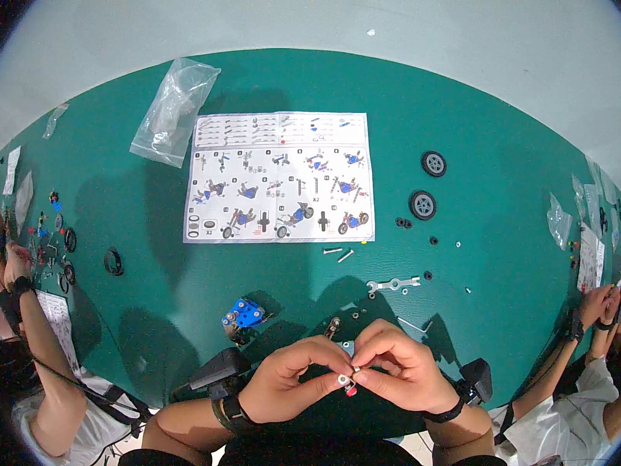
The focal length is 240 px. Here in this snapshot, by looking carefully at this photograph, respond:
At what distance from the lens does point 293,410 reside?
0.560ft

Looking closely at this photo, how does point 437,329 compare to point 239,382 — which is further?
point 437,329

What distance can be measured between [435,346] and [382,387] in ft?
0.47

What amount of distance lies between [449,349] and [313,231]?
25.3cm

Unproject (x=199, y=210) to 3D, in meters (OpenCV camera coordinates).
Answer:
(-0.135, -0.026, 0.268)

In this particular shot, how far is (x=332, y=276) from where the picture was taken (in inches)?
10.62

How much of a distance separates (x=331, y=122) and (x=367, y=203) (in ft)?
0.38

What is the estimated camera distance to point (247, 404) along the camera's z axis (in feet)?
0.58

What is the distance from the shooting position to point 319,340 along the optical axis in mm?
198

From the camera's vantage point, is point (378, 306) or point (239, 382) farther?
point (378, 306)

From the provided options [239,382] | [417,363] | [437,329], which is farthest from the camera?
[437,329]

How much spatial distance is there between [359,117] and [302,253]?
191mm

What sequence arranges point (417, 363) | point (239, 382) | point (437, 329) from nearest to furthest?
point (417, 363)
point (239, 382)
point (437, 329)

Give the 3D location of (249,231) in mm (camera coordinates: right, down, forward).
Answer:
(-70, -2, 269)

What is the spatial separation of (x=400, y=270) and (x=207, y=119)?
0.31 metres

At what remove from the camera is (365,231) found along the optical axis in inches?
10.74

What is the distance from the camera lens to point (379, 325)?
0.690 ft

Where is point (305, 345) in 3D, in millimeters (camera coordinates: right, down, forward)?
(-5, 95, 187)

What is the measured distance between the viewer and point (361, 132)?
28.5 cm

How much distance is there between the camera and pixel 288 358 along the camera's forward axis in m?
0.18

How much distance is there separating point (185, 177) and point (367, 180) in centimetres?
23.0

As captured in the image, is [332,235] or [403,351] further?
[332,235]

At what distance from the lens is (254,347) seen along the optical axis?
10.32 inches
